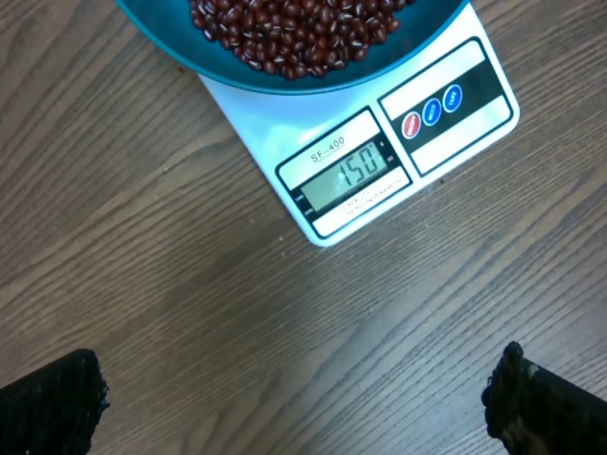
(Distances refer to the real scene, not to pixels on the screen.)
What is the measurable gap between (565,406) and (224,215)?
0.752 ft

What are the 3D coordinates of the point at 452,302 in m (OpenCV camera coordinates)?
(0.104, 0.053, 0.287)

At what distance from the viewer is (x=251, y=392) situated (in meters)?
0.296

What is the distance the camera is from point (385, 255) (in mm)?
281

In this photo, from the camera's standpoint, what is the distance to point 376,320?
0.946ft

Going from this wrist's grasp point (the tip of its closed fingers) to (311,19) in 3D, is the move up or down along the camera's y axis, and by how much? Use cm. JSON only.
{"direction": "up", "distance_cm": 13.5}

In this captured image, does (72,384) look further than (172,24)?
No

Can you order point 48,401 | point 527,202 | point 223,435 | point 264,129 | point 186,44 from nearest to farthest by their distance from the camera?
1. point 48,401
2. point 186,44
3. point 264,129
4. point 527,202
5. point 223,435

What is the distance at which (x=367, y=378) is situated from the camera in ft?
0.969

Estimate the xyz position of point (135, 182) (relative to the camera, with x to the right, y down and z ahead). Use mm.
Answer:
(-111, -30, 271)

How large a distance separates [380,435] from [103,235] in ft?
0.802

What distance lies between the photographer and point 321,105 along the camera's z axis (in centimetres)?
24.1

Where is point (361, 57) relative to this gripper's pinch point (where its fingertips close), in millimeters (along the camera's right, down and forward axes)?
(30, -119, 110)

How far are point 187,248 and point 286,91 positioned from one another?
15.1 cm

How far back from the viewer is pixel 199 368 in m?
0.293

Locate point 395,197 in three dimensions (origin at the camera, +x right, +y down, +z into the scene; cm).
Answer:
(5.8, -1.9, 25.9)

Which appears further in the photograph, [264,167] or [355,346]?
[355,346]

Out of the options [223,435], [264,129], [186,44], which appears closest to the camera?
[186,44]

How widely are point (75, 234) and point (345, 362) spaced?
0.677 ft

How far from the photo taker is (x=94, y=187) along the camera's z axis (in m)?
0.271

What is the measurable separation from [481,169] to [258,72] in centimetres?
15.9

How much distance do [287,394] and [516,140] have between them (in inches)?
9.29

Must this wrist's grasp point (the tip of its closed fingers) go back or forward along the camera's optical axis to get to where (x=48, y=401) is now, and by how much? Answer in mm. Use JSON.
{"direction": "back", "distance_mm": 18}

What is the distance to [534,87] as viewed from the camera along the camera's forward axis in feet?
0.864

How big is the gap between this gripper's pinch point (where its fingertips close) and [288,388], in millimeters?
218

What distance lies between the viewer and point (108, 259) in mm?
279

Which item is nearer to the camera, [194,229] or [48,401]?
[48,401]
